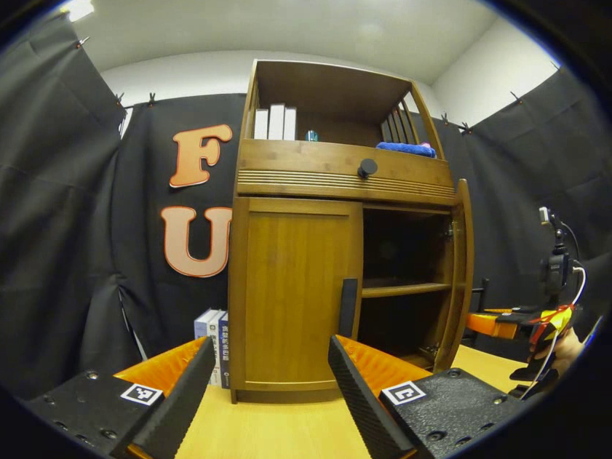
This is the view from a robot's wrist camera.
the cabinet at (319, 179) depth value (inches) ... 20
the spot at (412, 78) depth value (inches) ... 73
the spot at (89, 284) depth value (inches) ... 22
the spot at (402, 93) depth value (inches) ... 30
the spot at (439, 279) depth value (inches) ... 22
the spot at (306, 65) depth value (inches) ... 25
